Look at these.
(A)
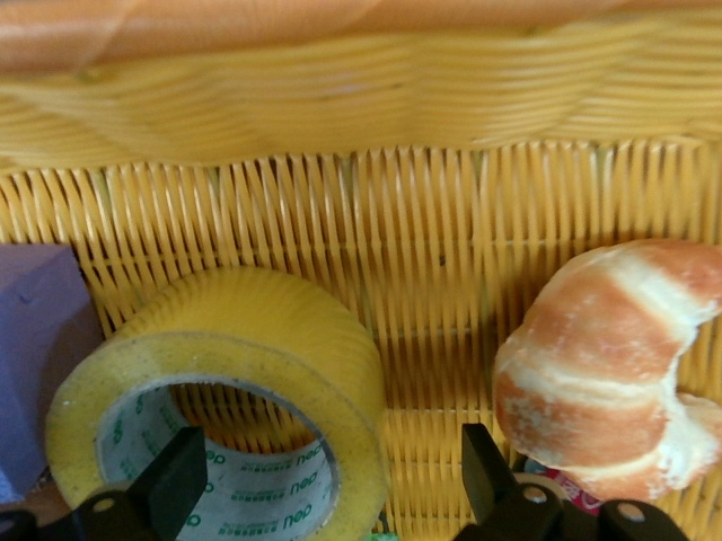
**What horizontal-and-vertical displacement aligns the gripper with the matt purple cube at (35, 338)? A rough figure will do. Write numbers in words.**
left by ten centimetres and up by four centimetres

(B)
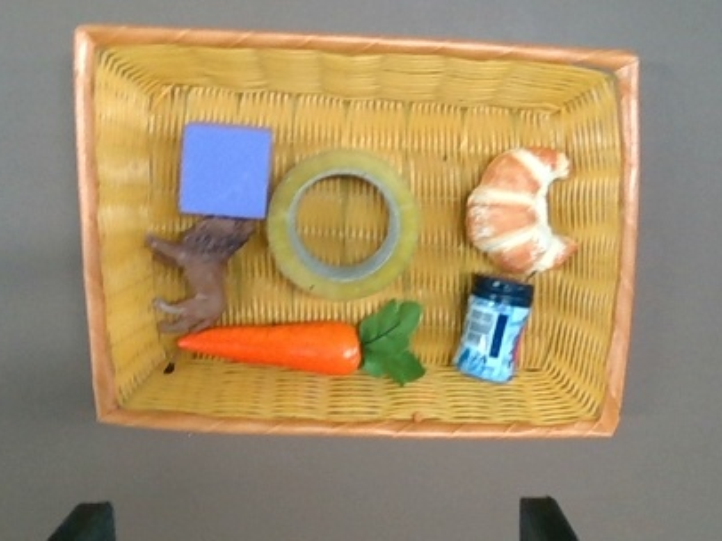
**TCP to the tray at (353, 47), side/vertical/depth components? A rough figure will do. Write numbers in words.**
right by one centimetre, up by seventeen centimetres and forward by thirty-three centimetres

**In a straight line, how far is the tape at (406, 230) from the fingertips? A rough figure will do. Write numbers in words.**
thirty-five centimetres

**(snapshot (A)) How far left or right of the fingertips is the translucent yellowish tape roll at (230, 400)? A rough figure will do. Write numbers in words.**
left by five centimetres

